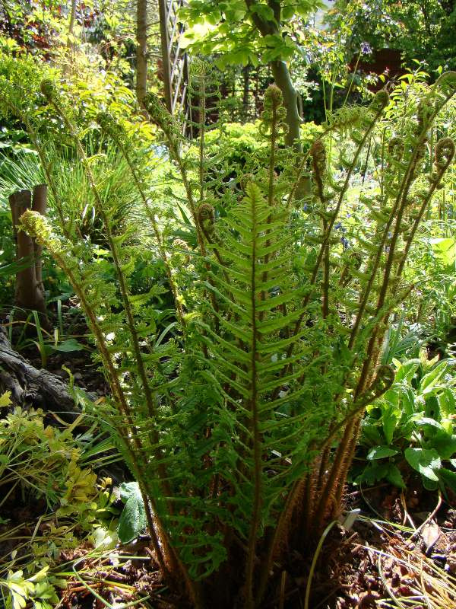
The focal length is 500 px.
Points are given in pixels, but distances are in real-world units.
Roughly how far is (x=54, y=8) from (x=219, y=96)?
8.20 m

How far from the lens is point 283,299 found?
677 millimetres

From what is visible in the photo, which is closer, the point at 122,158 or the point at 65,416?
the point at 65,416

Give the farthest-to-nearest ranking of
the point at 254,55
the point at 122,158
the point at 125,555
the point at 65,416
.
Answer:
the point at 122,158 → the point at 254,55 → the point at 65,416 → the point at 125,555

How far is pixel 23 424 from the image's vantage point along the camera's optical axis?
1.42 meters

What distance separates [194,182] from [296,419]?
22.2 inches

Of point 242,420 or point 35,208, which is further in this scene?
point 35,208

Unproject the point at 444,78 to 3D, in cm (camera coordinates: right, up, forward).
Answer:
(39, 40, 89)

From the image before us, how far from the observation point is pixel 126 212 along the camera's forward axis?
12.7 feet

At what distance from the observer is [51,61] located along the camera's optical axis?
7012 mm

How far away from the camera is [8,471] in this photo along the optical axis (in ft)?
5.14

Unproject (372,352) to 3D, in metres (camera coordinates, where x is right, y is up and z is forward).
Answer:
(0.32, -0.11, 1.08)

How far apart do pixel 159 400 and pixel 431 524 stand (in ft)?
2.90

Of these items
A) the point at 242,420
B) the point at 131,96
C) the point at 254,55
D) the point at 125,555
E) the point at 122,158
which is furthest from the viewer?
the point at 131,96

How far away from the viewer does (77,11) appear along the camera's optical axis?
8852 millimetres

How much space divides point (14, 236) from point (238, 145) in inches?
161

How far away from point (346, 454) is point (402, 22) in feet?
51.3

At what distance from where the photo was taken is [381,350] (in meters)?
1.18

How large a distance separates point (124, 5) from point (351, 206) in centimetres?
737

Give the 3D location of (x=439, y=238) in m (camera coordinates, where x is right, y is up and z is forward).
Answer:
(1.20, 0.37, 2.83)

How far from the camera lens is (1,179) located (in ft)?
13.2

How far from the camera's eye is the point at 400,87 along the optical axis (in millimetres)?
2842
